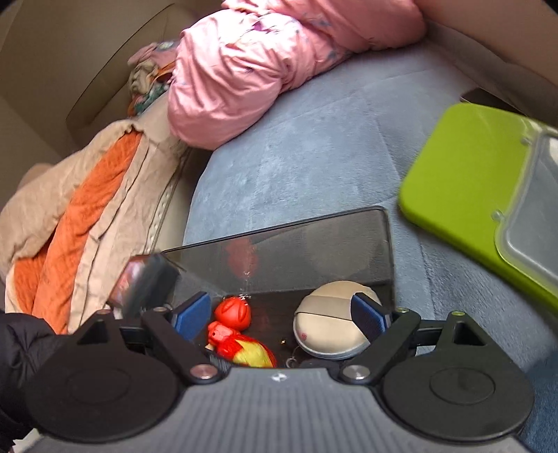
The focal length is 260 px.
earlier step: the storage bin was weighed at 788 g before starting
Estimate how far from the lens the point at (262, 63) is. Measure in mm.
Answer: It's roughly 544 mm from the lens.
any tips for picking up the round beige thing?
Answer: grip it gently around its sides and lift it straight up so it doesn't slip.
For this image, determine the depth of the beige case at (331, 324). Measure in mm.
Answer: Roughly 261 mm.
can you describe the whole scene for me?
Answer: a gripper with two dark rounded fingers and blue pads is reaching toward a dark open container holding a shiny red item and a round beige object. around it there's a blue-grey fabric surface, a puffy pink bundle, a folded beige and orange cloth, and a bright green flat item on the right.
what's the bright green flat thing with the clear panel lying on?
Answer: the blue-grey fabric surface
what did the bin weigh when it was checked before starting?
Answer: 788 g
Checking: how far is the point at (262, 63) from the beige case at (331, 324)? Measure in mm.
Answer: Around 610 mm.
What's the depth of the spot at pixel (420, 175) in this frame? Measure in mm.
Answer: It's 323 mm away.
